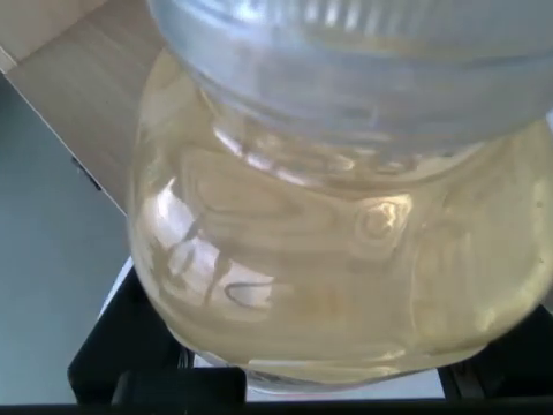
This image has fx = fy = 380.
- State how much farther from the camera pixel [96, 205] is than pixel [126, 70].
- Around 76.4 cm
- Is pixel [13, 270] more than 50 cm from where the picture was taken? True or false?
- True
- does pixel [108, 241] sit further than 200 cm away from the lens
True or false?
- False
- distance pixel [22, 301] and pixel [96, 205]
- Around 35.5 cm
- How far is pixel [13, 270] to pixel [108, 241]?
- Around 32.0 cm
